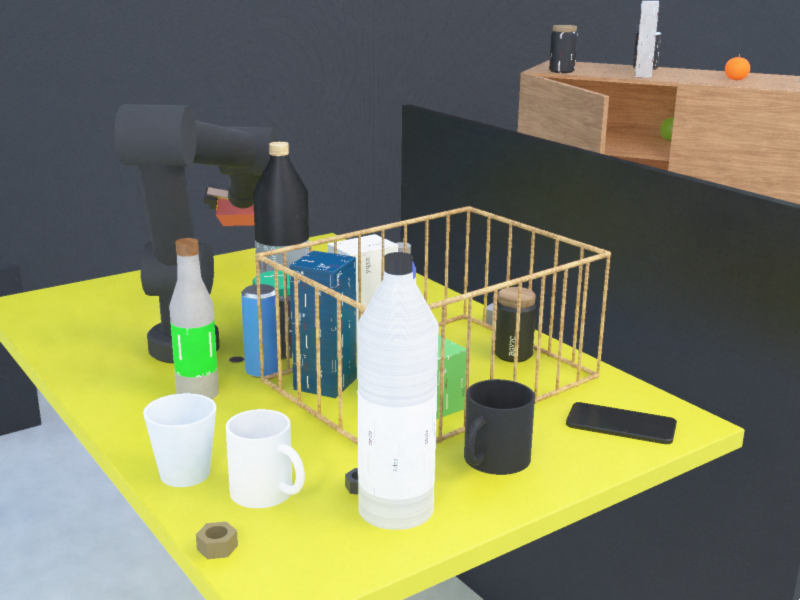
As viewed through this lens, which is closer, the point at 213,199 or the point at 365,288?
the point at 365,288

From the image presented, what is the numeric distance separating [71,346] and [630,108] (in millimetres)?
2090

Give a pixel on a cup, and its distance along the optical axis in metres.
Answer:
(182, 442), 1.149 metres

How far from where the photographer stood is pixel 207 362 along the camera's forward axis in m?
1.37

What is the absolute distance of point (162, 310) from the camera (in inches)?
59.36

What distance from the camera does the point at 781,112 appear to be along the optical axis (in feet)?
8.63

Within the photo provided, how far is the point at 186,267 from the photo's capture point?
1.33 metres

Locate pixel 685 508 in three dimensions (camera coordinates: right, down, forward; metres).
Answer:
(0.500, 0.365, 1.710)

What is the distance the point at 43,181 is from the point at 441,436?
2.49m

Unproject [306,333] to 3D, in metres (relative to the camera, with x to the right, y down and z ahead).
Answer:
(-0.133, 0.048, 1.384)

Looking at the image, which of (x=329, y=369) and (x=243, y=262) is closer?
(x=329, y=369)

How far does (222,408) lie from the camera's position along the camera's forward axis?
1372mm

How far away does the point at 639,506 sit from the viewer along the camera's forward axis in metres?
1.80

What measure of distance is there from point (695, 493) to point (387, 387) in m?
0.86

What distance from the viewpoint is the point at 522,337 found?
1.50 metres

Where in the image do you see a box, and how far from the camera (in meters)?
(343,282), 1.367 meters

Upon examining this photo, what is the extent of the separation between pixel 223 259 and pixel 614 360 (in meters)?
0.80

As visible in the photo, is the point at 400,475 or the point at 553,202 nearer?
the point at 400,475

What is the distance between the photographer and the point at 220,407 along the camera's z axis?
4.509 feet
